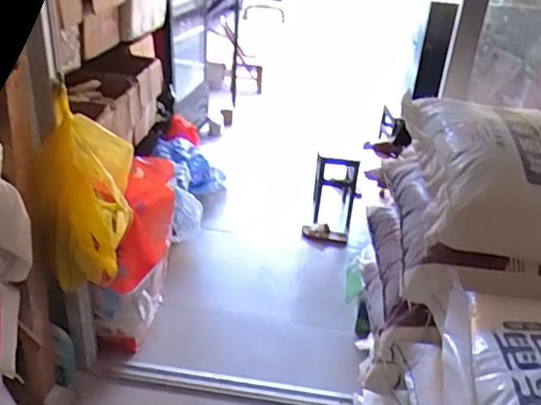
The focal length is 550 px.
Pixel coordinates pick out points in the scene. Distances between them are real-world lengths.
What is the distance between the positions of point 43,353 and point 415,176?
1131mm

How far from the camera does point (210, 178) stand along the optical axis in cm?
265.3

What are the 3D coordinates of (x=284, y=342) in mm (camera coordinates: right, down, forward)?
(53, 522, 2049)

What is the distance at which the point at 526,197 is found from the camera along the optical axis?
0.894 m

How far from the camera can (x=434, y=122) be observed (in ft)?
3.416

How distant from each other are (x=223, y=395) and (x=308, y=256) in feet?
2.533

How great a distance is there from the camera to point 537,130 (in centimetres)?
100.7

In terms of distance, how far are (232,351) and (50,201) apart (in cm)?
96.3

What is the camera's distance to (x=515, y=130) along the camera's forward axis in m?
1.027

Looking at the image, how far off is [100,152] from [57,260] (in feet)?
1.054

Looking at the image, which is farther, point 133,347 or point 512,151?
point 133,347

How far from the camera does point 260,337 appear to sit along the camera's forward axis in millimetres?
2084

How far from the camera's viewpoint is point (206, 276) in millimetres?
2250

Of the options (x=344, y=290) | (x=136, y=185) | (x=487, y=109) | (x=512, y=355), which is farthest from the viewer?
(x=344, y=290)

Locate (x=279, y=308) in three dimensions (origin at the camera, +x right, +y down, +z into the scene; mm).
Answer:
(37, 416, 2156)

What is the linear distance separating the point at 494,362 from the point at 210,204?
6.837 ft

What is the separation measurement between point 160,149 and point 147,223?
1031 mm

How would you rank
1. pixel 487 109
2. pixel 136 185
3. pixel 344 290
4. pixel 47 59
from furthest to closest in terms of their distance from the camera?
pixel 344 290, pixel 136 185, pixel 47 59, pixel 487 109

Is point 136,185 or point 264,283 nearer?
point 136,185

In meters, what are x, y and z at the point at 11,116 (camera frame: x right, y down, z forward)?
(-0.579, -0.193, 1.227)

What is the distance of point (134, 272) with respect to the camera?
1608 mm

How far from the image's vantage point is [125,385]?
1786 mm

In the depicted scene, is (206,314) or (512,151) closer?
(512,151)
